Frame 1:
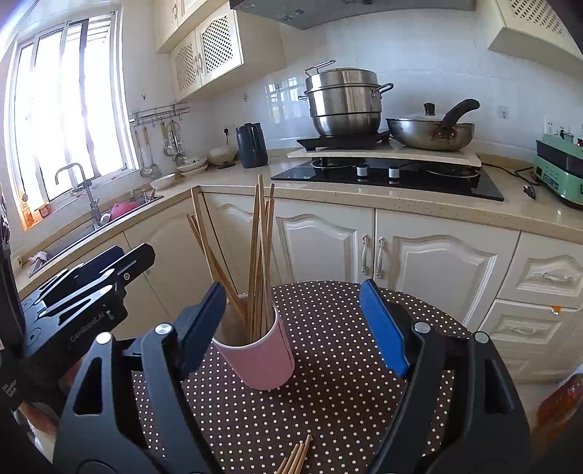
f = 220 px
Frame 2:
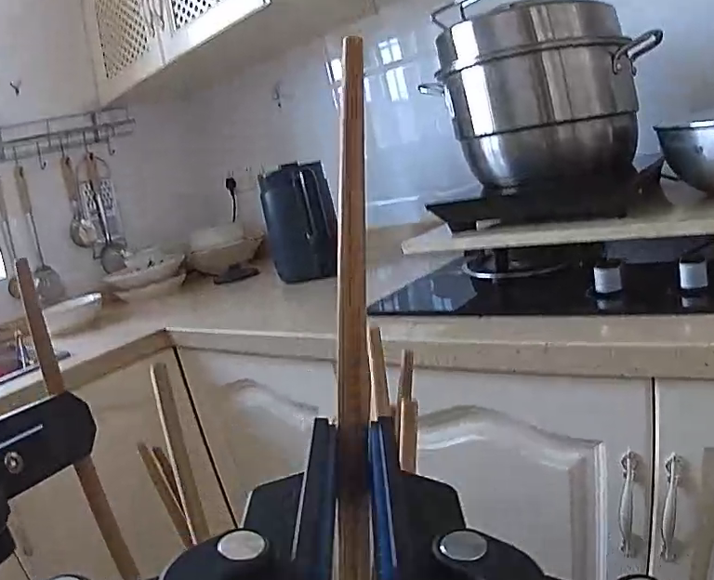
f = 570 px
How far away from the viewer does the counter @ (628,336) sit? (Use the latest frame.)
About 19.5 in
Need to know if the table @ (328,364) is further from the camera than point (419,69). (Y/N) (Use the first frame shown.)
N
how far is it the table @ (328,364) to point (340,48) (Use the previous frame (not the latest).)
About 48.6 in
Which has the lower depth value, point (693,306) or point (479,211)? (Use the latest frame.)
Point (693,306)
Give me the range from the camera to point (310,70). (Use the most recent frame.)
About 53.8 in
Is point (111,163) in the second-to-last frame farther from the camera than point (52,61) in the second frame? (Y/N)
N
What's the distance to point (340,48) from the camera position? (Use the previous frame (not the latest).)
About 33.5 in
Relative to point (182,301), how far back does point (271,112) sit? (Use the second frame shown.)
About 10.0 in
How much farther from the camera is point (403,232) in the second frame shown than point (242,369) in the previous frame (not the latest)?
43.2 in
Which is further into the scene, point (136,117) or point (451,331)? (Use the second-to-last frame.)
Point (136,117)
